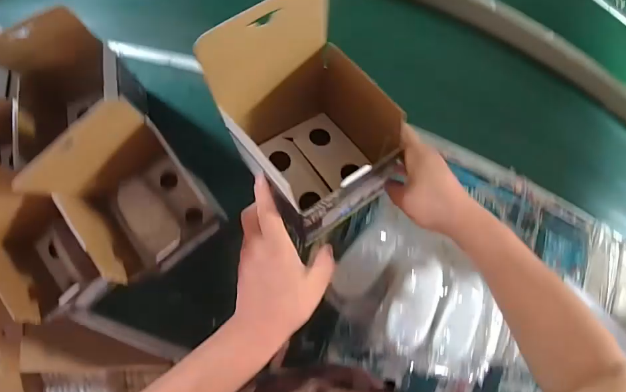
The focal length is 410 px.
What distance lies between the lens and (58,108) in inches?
19.52

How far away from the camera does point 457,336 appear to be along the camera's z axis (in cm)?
43.4

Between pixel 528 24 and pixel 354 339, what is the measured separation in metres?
0.55

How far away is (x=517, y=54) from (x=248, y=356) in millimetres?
574

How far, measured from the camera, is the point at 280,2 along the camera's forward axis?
0.29 metres

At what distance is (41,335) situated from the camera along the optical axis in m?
0.81

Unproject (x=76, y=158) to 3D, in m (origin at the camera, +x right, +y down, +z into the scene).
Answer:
(-0.214, -0.043, 0.332)

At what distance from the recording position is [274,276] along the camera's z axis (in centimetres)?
36.6

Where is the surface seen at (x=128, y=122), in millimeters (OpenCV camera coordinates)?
(-171, -75, 356)

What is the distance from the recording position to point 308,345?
0.53 metres

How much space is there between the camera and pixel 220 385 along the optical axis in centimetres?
31.9

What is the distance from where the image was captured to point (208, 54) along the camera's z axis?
0.30m

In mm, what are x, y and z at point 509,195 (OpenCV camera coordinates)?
(298, -12, 577)

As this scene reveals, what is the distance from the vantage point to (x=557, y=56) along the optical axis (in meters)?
0.54
